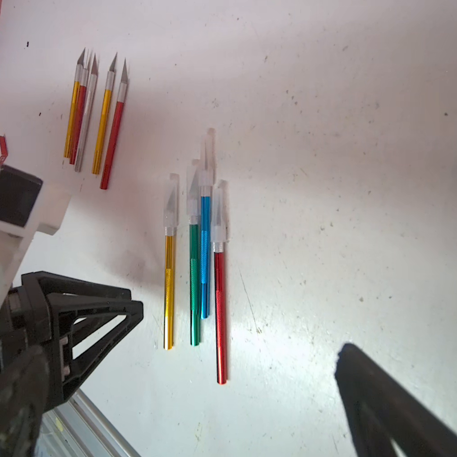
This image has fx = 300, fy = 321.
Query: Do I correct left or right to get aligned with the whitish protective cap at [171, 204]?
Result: left
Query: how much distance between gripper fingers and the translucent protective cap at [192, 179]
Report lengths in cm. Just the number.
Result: 18.8
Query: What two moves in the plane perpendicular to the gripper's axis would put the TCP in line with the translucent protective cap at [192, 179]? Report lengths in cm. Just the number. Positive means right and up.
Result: [-0.4, -2.7]
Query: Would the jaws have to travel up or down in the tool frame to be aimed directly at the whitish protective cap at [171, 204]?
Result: down
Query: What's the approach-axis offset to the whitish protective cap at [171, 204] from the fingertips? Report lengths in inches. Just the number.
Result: 7.5
